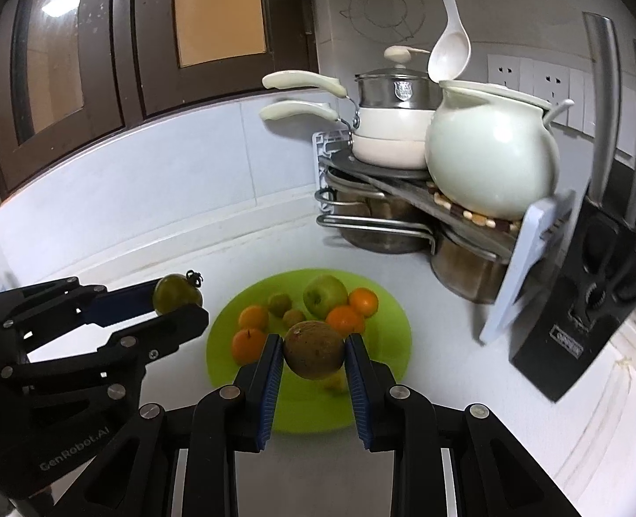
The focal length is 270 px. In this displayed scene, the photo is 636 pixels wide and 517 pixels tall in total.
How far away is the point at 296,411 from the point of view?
0.21 m

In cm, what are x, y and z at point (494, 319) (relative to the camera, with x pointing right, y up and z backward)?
(17.2, -5.8, -22.0)

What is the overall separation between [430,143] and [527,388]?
279 millimetres

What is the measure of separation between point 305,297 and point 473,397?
21.1 centimetres

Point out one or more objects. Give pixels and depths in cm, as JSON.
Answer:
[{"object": "brown round fruit", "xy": [314, 349], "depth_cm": 10.5}, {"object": "green apple", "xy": [325, 295], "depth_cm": 28.7}]

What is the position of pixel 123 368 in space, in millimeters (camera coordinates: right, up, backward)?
(-72, -40, -75)

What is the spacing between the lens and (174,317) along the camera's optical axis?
11.1 cm

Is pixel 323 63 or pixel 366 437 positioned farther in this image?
pixel 323 63

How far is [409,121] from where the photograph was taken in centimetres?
30.9

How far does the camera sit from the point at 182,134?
373 millimetres

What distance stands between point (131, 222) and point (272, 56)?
412mm

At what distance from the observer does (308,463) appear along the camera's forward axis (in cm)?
17.6

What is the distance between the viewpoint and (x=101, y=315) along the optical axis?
0.11 meters

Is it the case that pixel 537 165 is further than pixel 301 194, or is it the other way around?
pixel 301 194

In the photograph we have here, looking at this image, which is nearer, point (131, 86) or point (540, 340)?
point (540, 340)

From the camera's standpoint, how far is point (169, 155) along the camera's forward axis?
38.0 cm

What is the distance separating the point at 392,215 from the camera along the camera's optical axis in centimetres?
37.0

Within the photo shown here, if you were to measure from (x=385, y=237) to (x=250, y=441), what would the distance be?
36.0 centimetres
